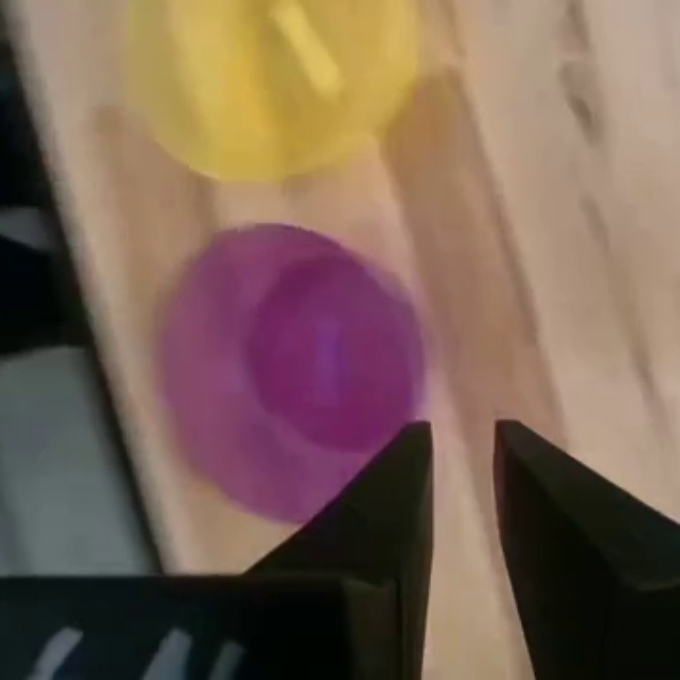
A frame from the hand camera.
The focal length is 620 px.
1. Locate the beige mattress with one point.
I can't find the beige mattress in this picture.
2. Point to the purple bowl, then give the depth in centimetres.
(291, 369), 28.5 cm
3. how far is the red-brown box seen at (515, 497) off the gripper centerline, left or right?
I can't find the red-brown box in this picture.
